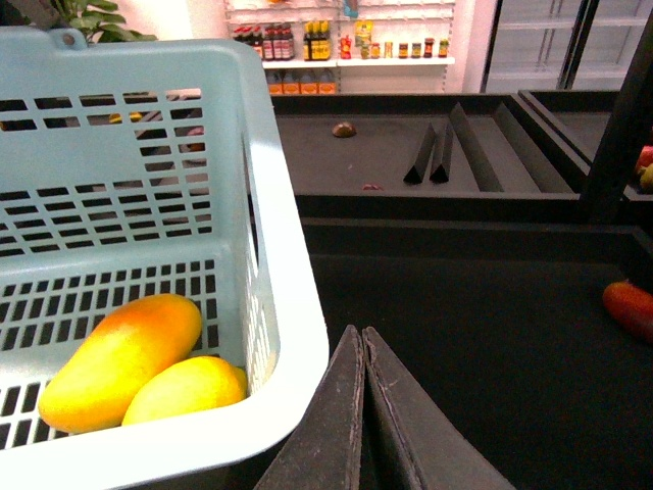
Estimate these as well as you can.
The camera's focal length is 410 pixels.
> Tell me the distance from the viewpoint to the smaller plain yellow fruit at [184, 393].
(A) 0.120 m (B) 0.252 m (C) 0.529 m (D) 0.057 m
B
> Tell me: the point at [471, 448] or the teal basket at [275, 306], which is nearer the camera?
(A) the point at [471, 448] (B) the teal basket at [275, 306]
A
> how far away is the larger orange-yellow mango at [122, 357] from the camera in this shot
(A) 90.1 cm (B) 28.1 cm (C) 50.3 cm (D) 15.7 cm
B
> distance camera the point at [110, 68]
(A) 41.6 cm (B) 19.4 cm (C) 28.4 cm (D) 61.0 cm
C
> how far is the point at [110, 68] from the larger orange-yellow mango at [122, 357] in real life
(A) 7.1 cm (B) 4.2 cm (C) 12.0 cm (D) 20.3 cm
D
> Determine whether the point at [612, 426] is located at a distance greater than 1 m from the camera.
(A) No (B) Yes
A
